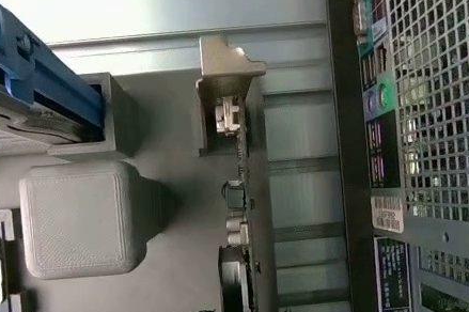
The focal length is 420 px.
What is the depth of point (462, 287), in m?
0.18
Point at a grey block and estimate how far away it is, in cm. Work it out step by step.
Pixel: (81, 217)
Edge pixels: (94, 161), (103, 275)
Apparent span = sqrt((103 - 94)^2 + (275 - 161)^2) = 114 px
Actual span ≈ 2.9 cm
Distance from the camera = focal length * actual span / apparent span = 420 * 2.9 / 114 = 10.7 cm
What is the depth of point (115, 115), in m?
0.21
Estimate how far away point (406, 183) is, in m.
0.19
